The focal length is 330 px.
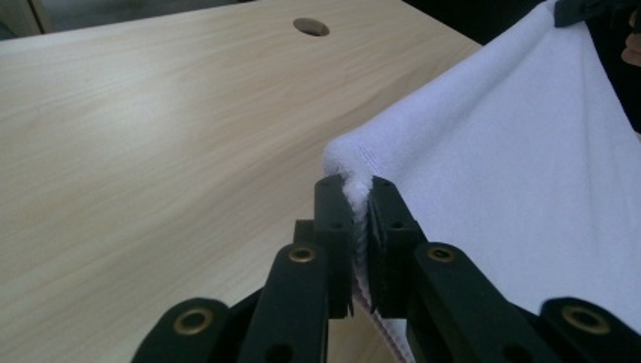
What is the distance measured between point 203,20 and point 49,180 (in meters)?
0.257

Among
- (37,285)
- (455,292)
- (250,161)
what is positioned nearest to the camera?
(455,292)

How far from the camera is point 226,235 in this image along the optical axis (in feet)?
0.702

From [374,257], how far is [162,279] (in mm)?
150

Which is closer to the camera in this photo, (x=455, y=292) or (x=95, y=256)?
(x=455, y=292)

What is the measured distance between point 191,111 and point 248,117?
0.048 meters

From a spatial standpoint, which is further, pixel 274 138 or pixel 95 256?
pixel 274 138

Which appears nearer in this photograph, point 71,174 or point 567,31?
point 71,174

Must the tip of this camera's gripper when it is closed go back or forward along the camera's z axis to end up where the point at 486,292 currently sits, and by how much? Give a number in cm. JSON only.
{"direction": "back", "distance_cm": 5.4}

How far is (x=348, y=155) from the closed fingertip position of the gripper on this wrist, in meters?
0.020

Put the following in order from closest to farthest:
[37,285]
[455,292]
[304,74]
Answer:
[455,292] → [37,285] → [304,74]

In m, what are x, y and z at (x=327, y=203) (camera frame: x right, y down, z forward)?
(0.002, 0.006, 0.092)

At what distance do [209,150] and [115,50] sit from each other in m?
0.155

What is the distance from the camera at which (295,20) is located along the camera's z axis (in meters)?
0.436

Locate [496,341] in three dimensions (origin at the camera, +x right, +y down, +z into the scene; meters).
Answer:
(0.027, 0.024, 0.049)

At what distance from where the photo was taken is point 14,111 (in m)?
0.237

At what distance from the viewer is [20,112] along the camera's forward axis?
0.237m

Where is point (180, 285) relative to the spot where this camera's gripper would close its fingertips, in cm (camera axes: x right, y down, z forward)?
(-9.0, 5.2, 7.4)

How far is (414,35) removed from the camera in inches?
19.52

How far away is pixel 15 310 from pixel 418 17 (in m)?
0.602

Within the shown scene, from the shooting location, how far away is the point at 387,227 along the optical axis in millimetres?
79

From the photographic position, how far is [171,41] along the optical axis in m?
0.338

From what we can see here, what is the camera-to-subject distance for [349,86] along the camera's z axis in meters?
0.362

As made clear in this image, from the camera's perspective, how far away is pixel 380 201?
0.301ft

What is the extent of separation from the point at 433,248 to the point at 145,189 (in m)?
0.207

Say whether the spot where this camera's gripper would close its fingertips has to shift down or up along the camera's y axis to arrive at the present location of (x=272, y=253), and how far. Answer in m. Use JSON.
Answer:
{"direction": "down", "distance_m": 0.039}

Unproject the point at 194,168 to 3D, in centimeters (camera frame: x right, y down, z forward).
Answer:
(-9.3, -1.0, 24.2)
